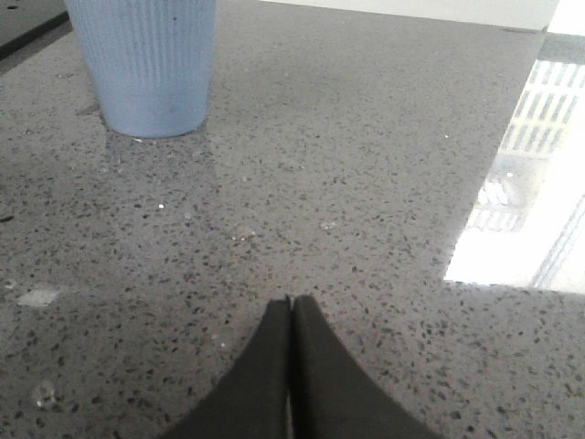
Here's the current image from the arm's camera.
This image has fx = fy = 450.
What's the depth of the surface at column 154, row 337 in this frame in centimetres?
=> 15.4
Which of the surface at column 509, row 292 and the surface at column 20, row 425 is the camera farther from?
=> surface at column 509, row 292
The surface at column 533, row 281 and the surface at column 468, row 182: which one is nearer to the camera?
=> surface at column 533, row 281
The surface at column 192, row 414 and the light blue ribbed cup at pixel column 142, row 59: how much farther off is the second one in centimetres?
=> 15.2
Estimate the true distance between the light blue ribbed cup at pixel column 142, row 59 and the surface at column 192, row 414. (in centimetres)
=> 19.2
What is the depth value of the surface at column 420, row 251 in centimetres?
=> 20.5
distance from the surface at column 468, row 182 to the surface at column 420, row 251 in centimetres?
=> 7.3
